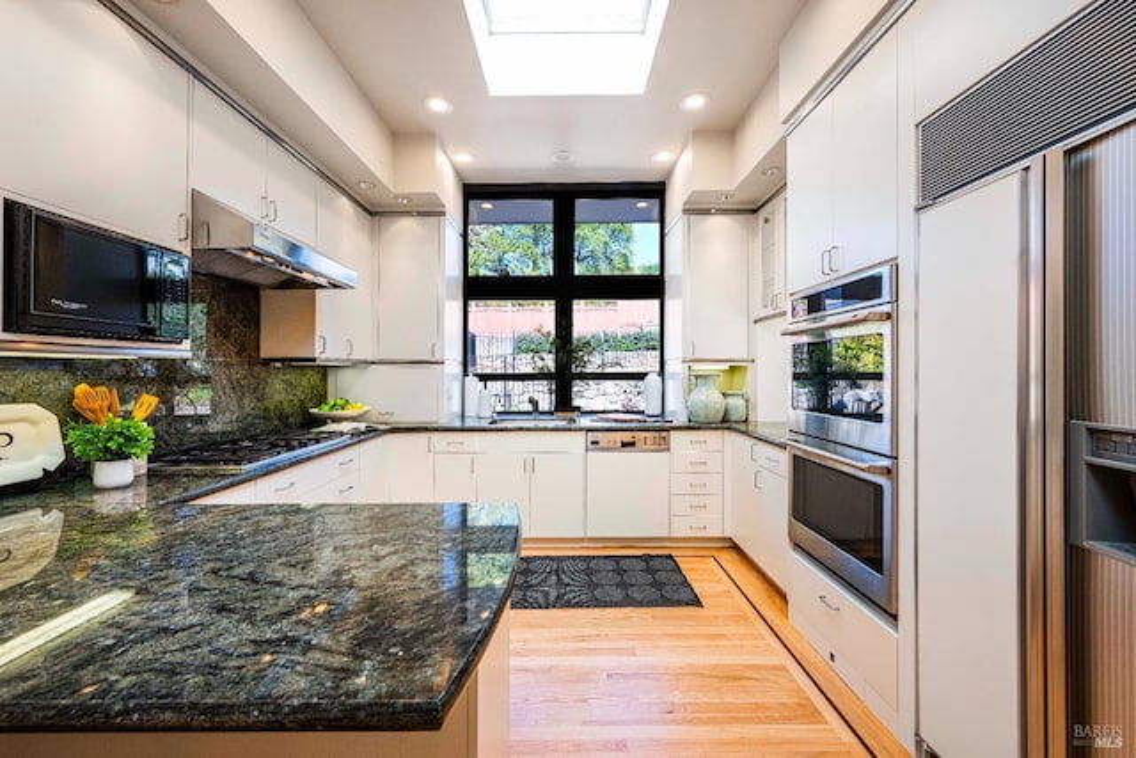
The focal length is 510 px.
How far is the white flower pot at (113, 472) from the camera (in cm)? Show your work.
Edge pixels: (91, 476), (136, 473)
Real size ≈ 14.8 cm
Size in pixels = sqrt((136 - 91)^2 + (476 - 473)^2) = 45 px
Depth = focal length * real size / size in pixels = 510 * 14.8 / 45 = 167.7 cm
